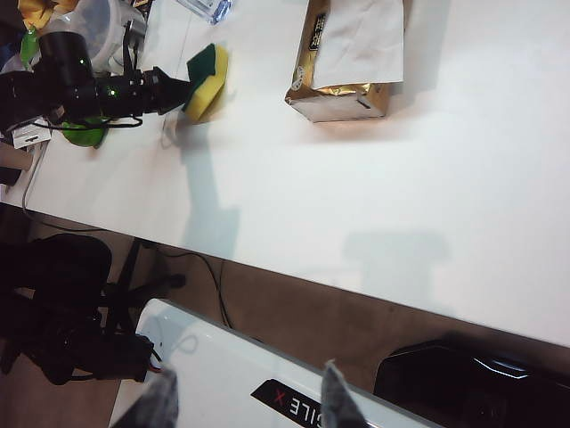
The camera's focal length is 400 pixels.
lateral gap to the tissue pack seen at 349,102: 6.0 centimeters right
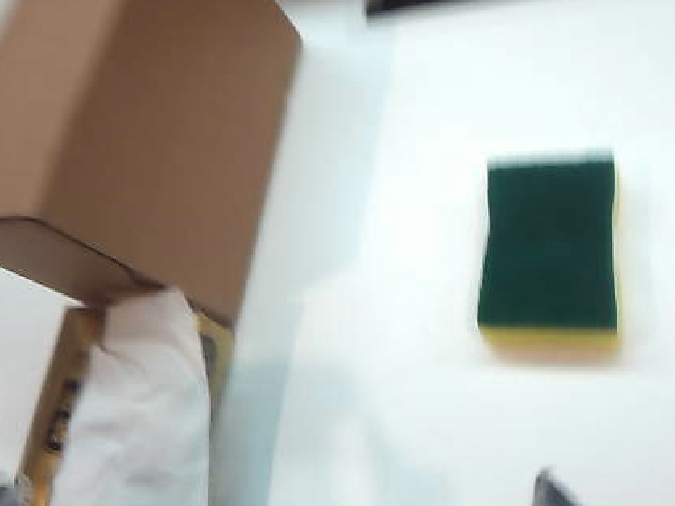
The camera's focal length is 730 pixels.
lateral gap to the sponge seen at 548,276: 10.9 centimeters right
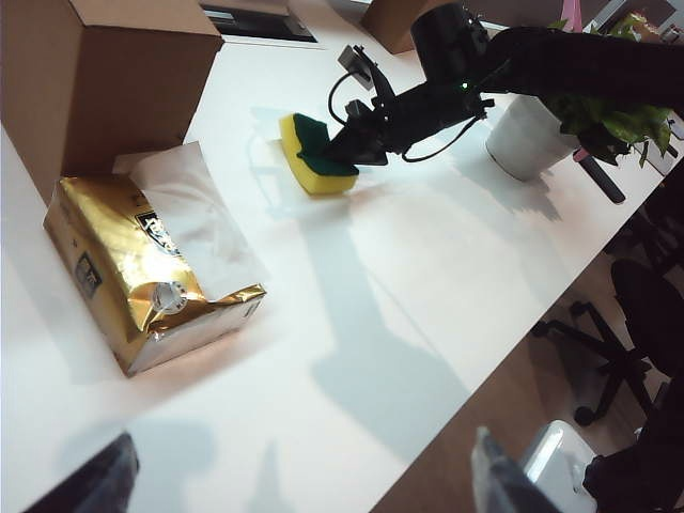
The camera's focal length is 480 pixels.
lateral gap to the brown cardboard box seen at 105,75: 14.2 centimeters left
